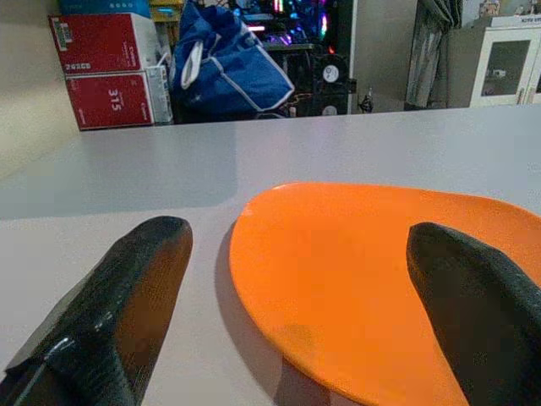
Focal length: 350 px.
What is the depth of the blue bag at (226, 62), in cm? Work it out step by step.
Actual size: about 25.0 cm
Endpoints: (175, 53), (283, 72)
Size in pixels = sqrt((283 - 175)^2 + (72 - 53)^2) = 110 px
Depth = focal length * actual size / size in pixels = 350 * 25.0 / 110 = 79.5 cm
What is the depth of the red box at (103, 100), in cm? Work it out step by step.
Actual size: about 15.4 cm
Endpoints: (72, 103), (150, 97)
Size in pixels = sqrt((150 - 72)^2 + (103 - 97)^2) = 78 px
Depth = focal length * actual size / size in pixels = 350 * 15.4 / 78 = 69.1 cm
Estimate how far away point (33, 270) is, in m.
0.25
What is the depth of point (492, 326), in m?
0.07
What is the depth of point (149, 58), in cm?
73.6
